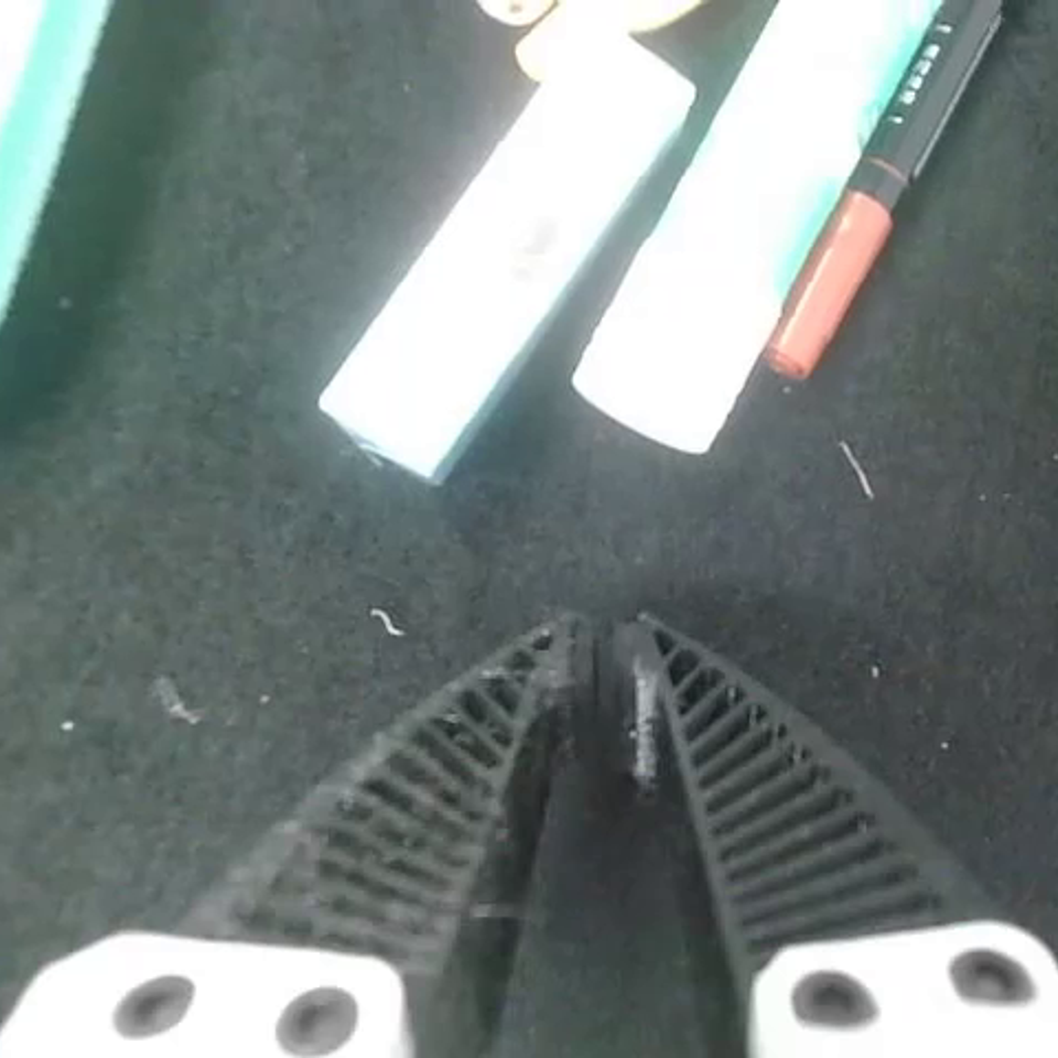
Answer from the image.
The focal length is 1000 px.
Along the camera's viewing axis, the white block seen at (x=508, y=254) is 4.9 inches out.
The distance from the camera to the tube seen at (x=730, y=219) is 5.1 inches.
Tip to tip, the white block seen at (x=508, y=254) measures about 2.5 inches.
